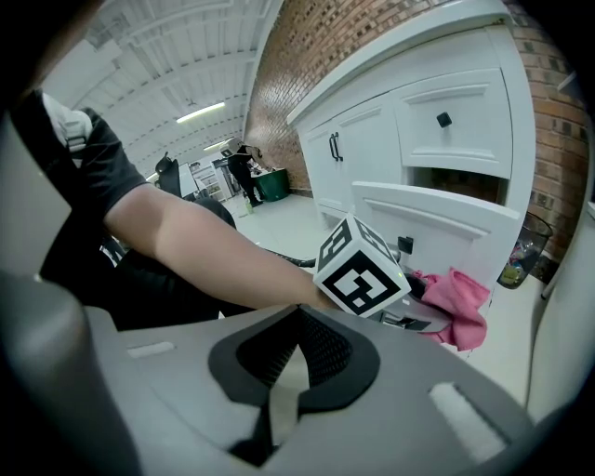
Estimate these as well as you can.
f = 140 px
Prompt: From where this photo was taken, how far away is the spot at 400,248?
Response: 230 millimeters

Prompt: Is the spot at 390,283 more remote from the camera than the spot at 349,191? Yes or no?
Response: no

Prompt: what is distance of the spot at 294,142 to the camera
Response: 1771 millimeters

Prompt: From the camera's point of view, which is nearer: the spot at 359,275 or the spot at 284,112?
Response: the spot at 359,275

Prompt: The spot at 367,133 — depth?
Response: 389 millimeters

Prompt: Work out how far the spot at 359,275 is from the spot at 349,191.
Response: 593 millimeters

